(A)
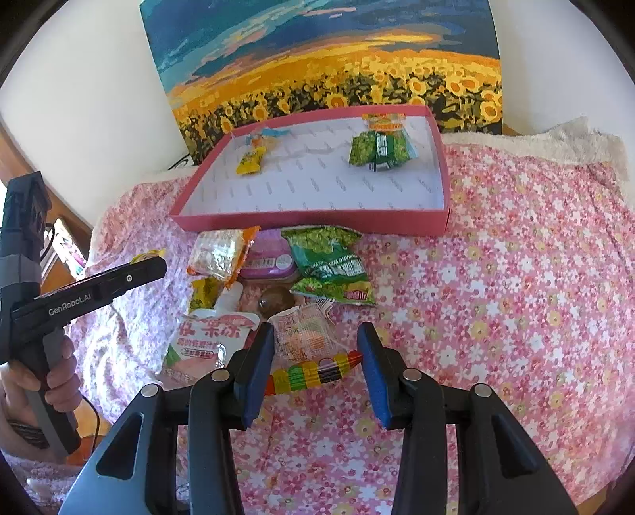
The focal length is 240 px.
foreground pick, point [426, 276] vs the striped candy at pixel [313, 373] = The striped candy at pixel [313, 373].
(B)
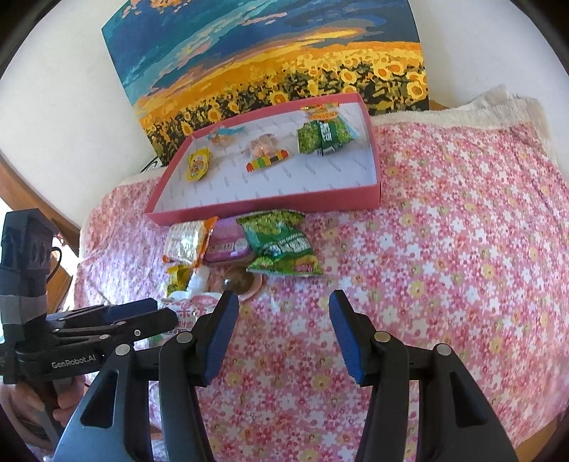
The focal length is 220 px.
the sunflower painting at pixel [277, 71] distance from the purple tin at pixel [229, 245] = 24 cm.
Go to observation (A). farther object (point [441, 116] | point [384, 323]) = Point [441, 116].
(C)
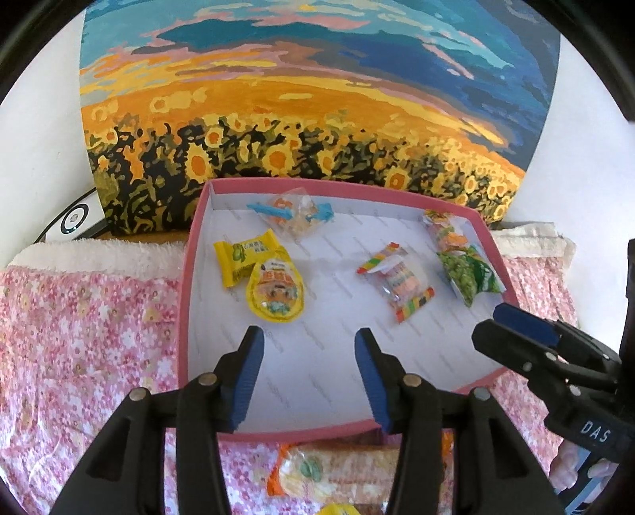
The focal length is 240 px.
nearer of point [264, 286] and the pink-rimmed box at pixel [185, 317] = The pink-rimmed box at pixel [185, 317].
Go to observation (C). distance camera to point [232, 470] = 11 cm.
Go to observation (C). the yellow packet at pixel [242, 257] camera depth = 15 cm.
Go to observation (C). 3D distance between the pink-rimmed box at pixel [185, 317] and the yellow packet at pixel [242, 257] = 5 cm.
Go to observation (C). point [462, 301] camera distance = 19 cm.
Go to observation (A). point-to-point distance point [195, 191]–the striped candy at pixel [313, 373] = 27 cm.
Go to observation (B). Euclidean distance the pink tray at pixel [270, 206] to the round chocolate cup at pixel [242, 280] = 7 cm.
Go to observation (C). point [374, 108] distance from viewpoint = 15 cm.
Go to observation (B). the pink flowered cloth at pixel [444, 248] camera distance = 14 cm.
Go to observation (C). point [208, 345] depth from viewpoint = 14 cm.
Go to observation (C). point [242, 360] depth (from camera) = 9 cm.
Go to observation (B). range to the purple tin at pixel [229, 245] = 19 cm.
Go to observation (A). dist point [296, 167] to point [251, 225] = 9 cm.
